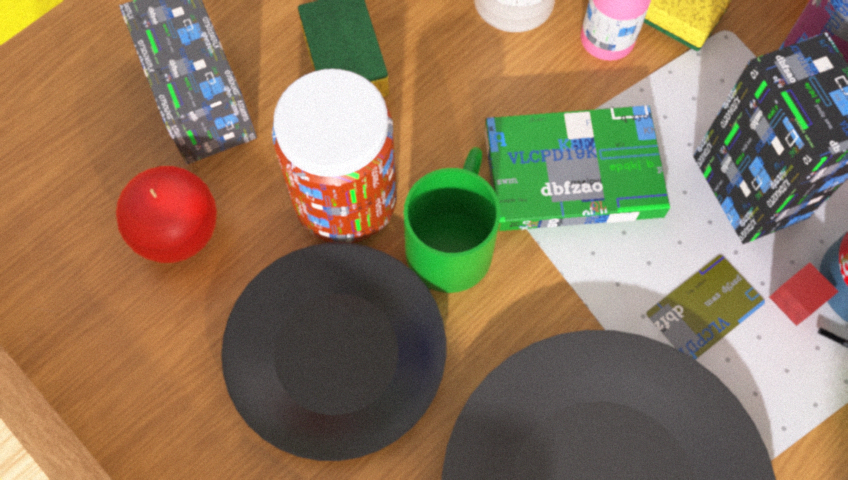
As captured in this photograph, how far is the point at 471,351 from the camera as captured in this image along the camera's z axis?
0.760 meters

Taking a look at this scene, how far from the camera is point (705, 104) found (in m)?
0.843

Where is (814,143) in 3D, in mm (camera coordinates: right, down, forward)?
(271, -67, 654)

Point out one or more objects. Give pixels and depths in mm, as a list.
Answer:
- plate [333, 351]: 756 mm
- card [705, 307]: 772 mm

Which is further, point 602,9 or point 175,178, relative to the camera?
point 602,9

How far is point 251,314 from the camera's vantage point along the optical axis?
2.478 feet

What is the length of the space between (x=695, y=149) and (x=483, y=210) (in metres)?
0.208

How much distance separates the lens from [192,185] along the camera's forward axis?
29.37 inches

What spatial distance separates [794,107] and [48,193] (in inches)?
23.82

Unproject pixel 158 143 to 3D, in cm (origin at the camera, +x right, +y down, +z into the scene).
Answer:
(-23.4, -8.5, 82.9)

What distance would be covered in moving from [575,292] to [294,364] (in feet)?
0.777

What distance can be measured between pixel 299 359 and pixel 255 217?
5.22 inches

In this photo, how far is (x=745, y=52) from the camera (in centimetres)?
86.3

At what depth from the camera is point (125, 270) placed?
30.93 inches

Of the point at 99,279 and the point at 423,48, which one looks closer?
the point at 99,279

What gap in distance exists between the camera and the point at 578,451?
2.381 feet

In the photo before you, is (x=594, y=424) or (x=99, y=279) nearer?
(x=594, y=424)

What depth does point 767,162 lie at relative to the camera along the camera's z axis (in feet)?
2.318
